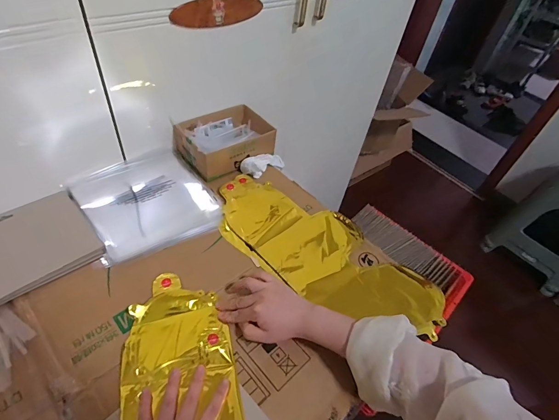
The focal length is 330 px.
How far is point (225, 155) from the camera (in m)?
0.71
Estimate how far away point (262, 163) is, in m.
0.71
